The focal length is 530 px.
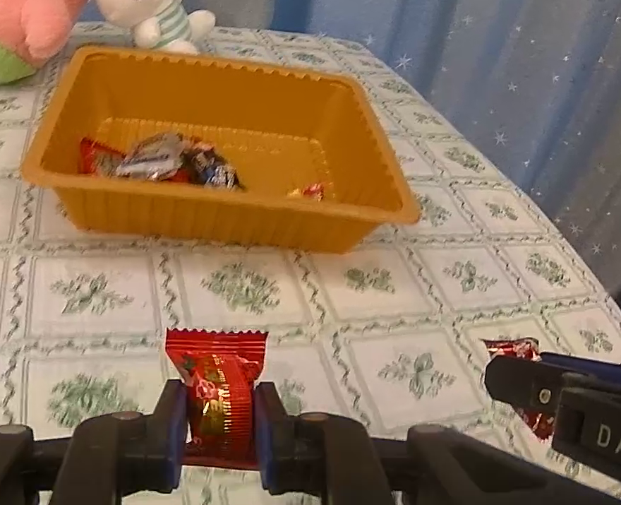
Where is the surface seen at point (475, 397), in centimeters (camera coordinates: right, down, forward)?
(11.4, 9.6, 33.6)

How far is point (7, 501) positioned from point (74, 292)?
10.53 inches

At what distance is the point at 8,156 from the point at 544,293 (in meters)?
0.488

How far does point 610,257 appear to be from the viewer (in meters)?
1.231

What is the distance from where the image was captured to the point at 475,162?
59.4 centimetres

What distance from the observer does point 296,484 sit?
9.5cm

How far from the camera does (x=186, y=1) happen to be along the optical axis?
0.780 m

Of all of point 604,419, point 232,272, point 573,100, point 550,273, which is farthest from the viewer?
point 573,100

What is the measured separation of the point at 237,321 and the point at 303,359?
4.8 cm

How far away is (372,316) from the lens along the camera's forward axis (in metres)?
0.368

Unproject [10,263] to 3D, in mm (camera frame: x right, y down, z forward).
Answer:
(-200, 6, 313)

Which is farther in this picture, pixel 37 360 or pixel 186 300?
pixel 186 300

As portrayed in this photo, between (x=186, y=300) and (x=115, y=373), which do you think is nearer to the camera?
(x=115, y=373)

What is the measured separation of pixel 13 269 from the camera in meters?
0.310

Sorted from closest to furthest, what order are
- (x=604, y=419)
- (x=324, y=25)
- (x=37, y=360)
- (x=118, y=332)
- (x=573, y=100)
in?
(x=604, y=419) → (x=37, y=360) → (x=118, y=332) → (x=324, y=25) → (x=573, y=100)

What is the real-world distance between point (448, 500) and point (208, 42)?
0.712 meters

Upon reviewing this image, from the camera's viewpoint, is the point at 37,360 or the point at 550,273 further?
the point at 550,273

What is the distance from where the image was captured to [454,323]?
386mm

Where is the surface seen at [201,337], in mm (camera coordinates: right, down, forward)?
(-33, 26, 157)

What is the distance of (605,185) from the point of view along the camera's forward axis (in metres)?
1.164

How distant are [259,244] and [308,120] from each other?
0.175m

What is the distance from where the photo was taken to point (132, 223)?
0.353 m

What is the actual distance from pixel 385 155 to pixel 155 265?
7.81 inches
